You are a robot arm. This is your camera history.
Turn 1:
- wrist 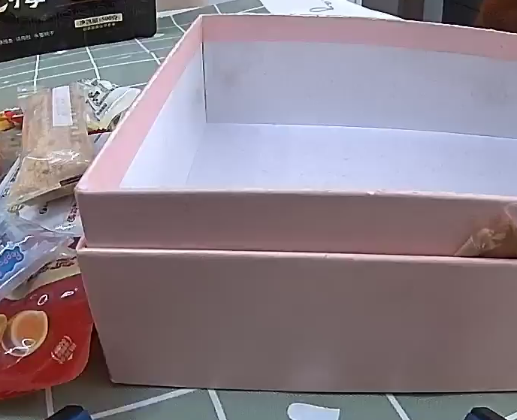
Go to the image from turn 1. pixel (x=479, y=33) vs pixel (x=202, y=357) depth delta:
14.4 cm
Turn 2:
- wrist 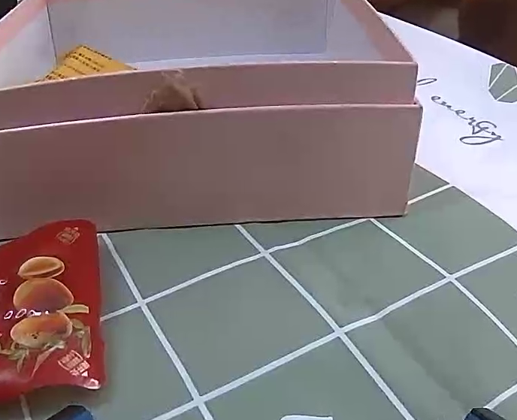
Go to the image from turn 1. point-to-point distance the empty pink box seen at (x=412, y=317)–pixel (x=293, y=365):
3.7 cm
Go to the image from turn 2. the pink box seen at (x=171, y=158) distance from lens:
21.5 cm
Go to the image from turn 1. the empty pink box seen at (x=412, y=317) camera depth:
14.2 cm
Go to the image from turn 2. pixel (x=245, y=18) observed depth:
37.3 cm
